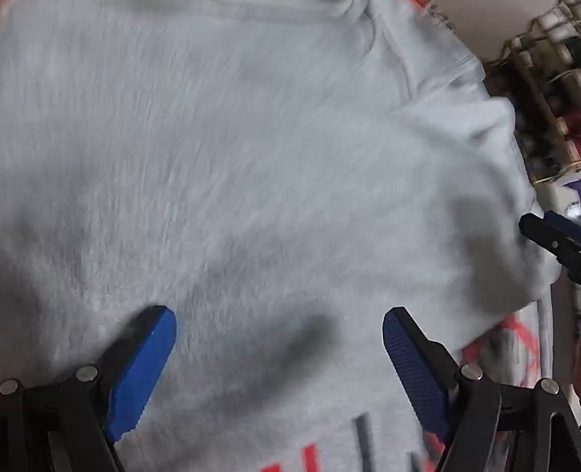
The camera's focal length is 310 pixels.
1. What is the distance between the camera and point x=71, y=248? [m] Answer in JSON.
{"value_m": 0.096}
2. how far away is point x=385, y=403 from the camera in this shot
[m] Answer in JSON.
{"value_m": 0.152}
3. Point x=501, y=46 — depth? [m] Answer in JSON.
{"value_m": 1.098}
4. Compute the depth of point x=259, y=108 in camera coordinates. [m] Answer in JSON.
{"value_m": 0.155}
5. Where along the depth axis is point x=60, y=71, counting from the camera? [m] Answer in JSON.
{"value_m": 0.103}
